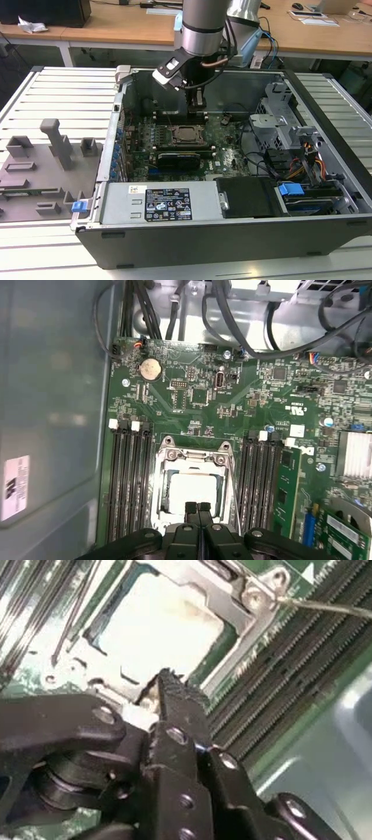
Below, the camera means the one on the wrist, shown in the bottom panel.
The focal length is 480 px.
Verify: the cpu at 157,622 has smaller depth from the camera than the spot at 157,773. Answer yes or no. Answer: no
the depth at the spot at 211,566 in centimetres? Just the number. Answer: 20
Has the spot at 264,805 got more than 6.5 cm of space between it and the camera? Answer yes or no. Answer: yes
